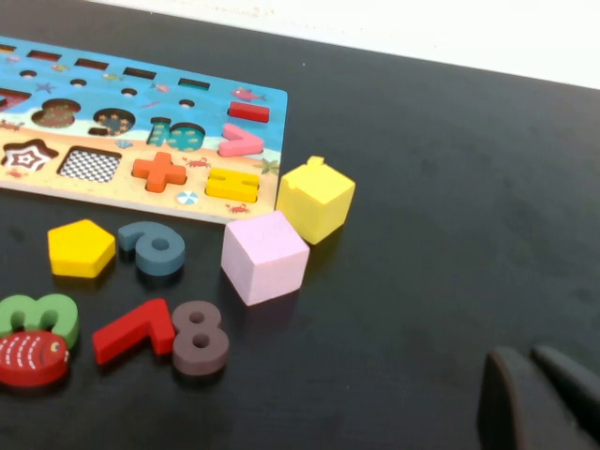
distance from camera to the pale pink cube at [265, 255] in metres? ~0.267 m
Compare the depth of the spot at [462, 118] and the spot at [555, 226]; which is closer to the camera? the spot at [555, 226]
What's farther from the viewpoint: the board at [211, 101] or the flat yellow pentagon at [81, 247]? the board
Where along the depth axis is the yellow cube at [317, 198], counting from the camera in metres? ~0.307 m
Find the depth of the spot at [332, 53]. (Unit: metres) ~0.527 m
Depth estimate for the spot at [507, 305], please. (Unit: metres) ~0.315 m
